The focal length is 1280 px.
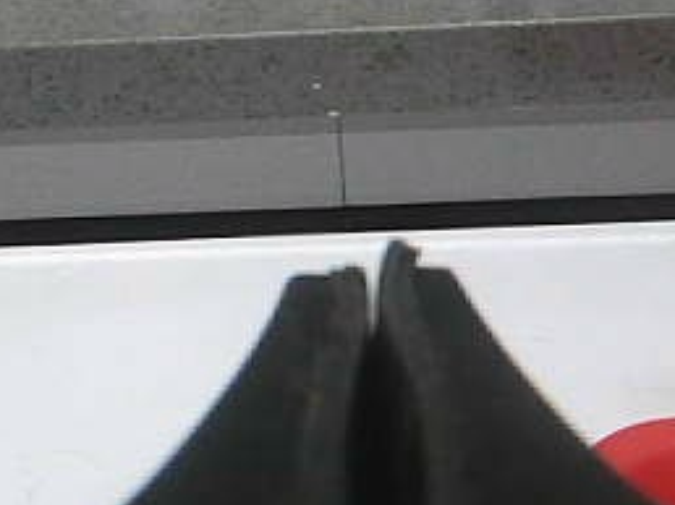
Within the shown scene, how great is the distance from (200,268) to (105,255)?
4.6 cm

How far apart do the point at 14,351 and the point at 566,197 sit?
241mm

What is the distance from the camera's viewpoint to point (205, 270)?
54.9cm

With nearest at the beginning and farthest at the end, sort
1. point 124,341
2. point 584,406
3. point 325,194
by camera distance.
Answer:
point 584,406 → point 124,341 → point 325,194

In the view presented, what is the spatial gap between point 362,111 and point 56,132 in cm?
13.5

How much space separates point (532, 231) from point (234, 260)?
130mm

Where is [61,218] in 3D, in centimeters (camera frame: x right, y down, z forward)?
(-12.5, -1.6, 59.0)

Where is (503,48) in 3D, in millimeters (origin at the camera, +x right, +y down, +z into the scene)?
(70, -85, 529)

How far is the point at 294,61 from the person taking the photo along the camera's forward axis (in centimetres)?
53.8

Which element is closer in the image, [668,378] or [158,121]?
[668,378]

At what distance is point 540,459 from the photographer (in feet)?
0.29

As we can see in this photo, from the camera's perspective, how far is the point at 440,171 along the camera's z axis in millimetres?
564

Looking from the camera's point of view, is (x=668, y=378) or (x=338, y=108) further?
(x=338, y=108)

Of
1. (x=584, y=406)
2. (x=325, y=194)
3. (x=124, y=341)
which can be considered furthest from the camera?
(x=325, y=194)

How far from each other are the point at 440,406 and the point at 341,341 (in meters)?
0.02

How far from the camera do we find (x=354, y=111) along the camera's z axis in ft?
1.80

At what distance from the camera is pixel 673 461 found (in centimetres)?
38.4

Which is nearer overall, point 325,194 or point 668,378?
point 668,378

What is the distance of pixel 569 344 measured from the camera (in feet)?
1.59

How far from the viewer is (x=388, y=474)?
107mm

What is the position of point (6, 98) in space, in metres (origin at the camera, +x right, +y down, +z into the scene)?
(-0.143, -0.067, 0.555)

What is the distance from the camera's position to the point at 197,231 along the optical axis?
0.59 metres
